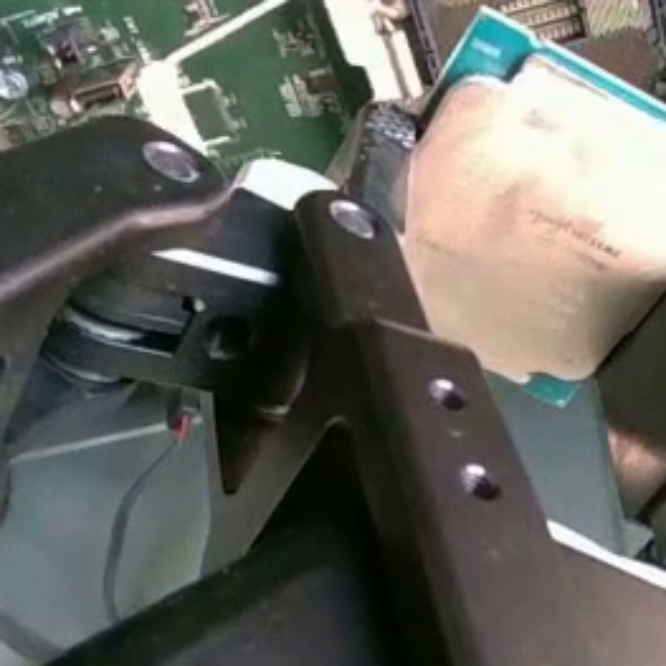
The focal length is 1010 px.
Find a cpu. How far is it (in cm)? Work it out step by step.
Pixel: (578, 219)
Edge pixels: (421, 125), (662, 289)
Size in the image = √((662 - 421)² + (289 - 125)²) = 292 px
Actual size ≈ 4.4 cm
Distance = focal length × actual size / size in the image = 1010 × 4.4 / 292 = 15.2 cm
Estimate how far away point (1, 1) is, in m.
0.245
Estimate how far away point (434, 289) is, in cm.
14.9
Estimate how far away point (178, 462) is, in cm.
30.0
